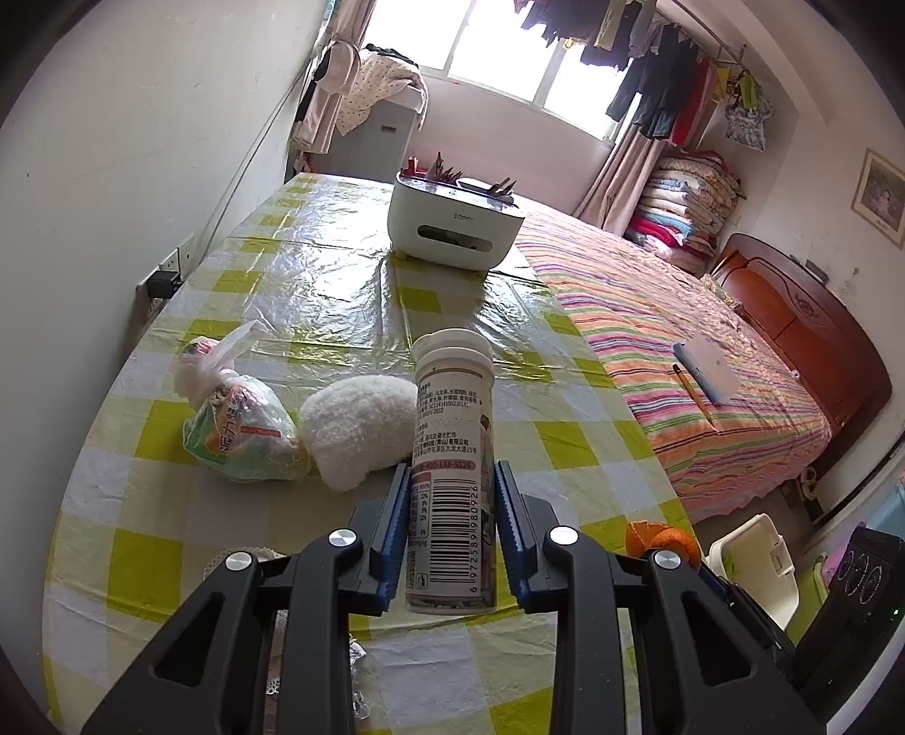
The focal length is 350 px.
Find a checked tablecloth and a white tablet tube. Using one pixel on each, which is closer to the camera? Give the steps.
Checked tablecloth: pixel (317, 293), depth ≈ 37.1 cm
White tablet tube: pixel (453, 453), depth ≈ 10.9 cm
Compare the depths: 10.9 < 37.1
Closer to the camera: white tablet tube
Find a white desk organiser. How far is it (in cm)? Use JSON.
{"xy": [453, 225], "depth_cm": 45.6}
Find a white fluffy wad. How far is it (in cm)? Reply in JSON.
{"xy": [356, 429], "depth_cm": 20.0}
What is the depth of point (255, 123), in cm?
70.7
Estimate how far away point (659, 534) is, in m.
0.138
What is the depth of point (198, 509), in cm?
16.5
